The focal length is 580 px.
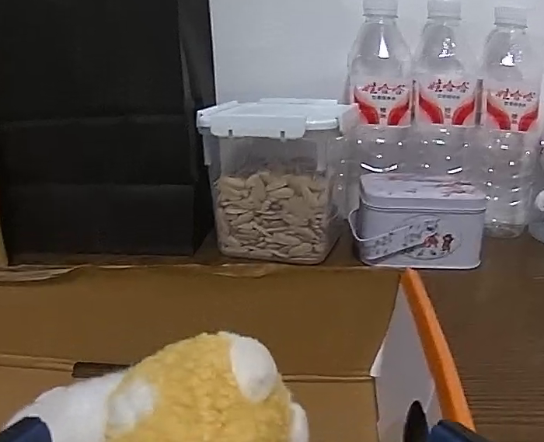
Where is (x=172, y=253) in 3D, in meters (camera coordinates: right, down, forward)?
(-0.088, 0.028, 0.506)

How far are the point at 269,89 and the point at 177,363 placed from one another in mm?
440

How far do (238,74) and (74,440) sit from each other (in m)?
0.457

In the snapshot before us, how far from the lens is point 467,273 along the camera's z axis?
461 millimetres

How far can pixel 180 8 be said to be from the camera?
1.454 ft

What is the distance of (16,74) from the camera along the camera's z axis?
1.584 ft

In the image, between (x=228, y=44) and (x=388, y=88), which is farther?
(x=228, y=44)

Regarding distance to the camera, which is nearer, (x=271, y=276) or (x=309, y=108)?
(x=271, y=276)

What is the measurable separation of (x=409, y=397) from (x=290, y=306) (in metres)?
0.088

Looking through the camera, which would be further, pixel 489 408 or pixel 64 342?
pixel 64 342

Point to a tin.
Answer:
[419,231]

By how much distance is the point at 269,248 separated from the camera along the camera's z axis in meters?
0.480

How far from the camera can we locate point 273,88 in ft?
1.870

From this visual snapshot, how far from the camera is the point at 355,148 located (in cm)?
50.2

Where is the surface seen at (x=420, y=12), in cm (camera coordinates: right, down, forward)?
(14.6, -20.6, 52.9)

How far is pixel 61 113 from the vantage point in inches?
19.17

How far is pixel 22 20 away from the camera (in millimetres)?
468

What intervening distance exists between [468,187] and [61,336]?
0.343 metres

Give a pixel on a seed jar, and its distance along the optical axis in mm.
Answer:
[276,185], 461 mm
